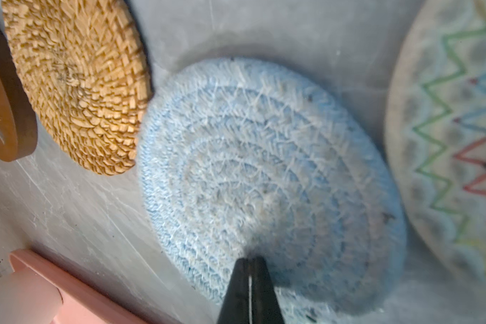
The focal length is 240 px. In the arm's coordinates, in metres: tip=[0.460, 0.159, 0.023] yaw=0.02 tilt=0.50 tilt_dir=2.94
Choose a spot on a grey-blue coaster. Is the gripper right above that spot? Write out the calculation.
Grey-blue coaster: at (254, 156)
Going straight down, the gripper lands at: (261, 254)
Gap right in the picture ≈ 0.001 m
Gap up in the picture ≈ 0.047 m
Picture right, in the arm's axes = (cos(yaw), sin(yaw)) = (cos(0.02), sin(0.02)) = (1.000, 0.020)
Picture up, in the arm's axes = (-sin(yaw), cos(yaw)) = (-0.020, 1.000)
Move = gap right × picture right + gap up × picture up = 0.001 × (1.000, 0.020) + 0.047 × (-0.020, 1.000) = (0.000, 0.047) m
Goal = tip + move = (0.460, 0.159) + (0.000, 0.047) = (0.460, 0.206) m
Length of the move = √(0.000² + 0.047²) = 0.047 m
Lined up (within 0.02 m)? 0.047 ≥ 0.02, so no
